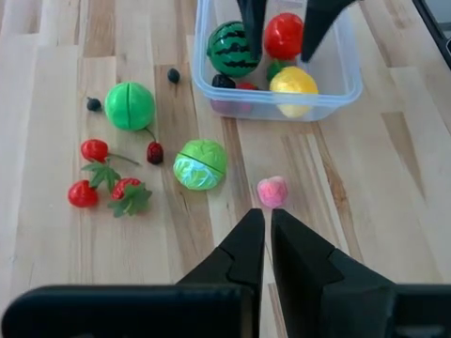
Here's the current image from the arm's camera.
**Question:** When the wrist drifts right in the image from above the yellow fruit near (291, 81), is it going away from or toward the green ball near (128, 101)?
**Answer:** Away from

**Question:** Seen from the reverse side of a transparent slide of this photo, which side of the striped watermelon ball near (235, 64) is the green ball near (128, 101) on: right or left?
**Answer:** Right

